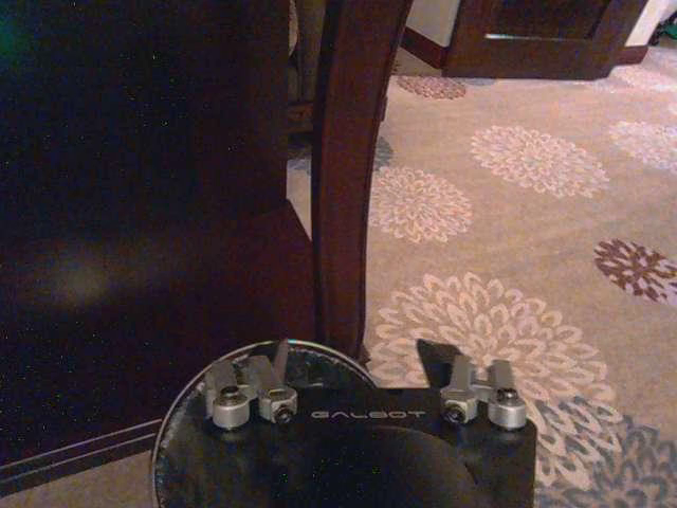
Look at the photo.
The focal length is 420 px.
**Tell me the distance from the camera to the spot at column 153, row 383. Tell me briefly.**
0.594 metres.

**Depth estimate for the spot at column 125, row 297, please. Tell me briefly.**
0.690 metres.

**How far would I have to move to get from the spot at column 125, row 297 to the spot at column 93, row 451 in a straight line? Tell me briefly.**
About 0.242 metres, straight-line.

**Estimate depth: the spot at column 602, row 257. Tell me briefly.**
I'd say 0.997 metres.

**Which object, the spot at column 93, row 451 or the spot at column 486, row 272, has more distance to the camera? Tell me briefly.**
The spot at column 486, row 272 sits farther back.

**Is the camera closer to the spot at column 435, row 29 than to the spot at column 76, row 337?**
No.

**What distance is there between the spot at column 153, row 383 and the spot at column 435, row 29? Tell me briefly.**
roughly 1.868 metres

